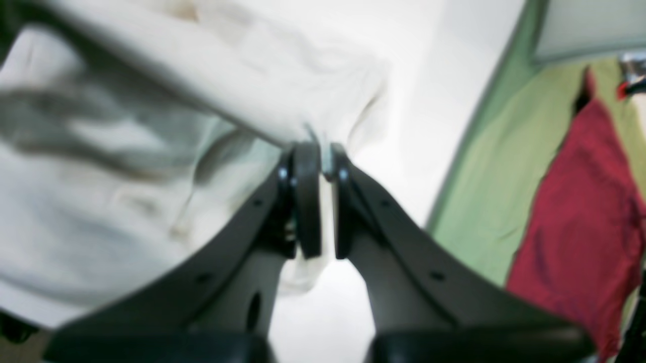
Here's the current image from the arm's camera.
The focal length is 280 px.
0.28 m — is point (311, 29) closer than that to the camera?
Yes.
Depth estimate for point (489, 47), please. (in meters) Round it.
0.33 m.
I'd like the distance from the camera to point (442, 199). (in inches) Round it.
12 in.
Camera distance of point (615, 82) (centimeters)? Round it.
51 cm.
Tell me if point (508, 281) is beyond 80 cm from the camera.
No.
